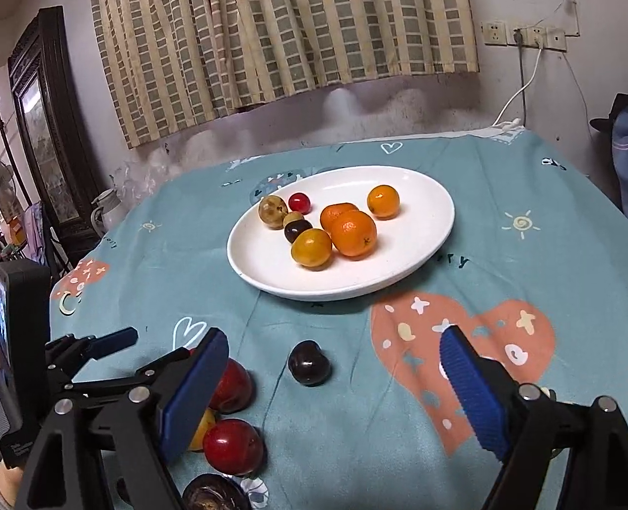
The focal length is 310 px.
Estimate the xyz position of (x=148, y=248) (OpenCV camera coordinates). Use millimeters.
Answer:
(-277, -9, 458)

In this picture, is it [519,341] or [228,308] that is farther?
[228,308]

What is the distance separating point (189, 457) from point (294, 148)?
1110mm

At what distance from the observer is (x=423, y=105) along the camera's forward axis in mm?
925

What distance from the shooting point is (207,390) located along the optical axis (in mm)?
89

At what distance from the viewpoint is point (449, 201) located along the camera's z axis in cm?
29.9

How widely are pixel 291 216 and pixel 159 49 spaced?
3.783 ft

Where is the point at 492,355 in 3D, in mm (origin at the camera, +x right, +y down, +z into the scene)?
(122, 71, 177)

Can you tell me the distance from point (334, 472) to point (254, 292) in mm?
198

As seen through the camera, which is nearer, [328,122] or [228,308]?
[228,308]

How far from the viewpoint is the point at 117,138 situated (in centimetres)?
124.5

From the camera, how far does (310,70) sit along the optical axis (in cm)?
84.9

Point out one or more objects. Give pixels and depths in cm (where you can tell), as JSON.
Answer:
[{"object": "dark framed cabinet", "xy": [42, 123]}, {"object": "dark plum", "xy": [309, 362], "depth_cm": 20.6}, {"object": "white plate", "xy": [419, 252]}]

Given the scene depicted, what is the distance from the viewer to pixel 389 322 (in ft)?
0.777

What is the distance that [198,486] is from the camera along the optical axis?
0.141m

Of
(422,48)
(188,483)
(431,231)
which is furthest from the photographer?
(422,48)

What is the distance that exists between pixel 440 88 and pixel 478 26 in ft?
0.926

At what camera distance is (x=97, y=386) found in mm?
141
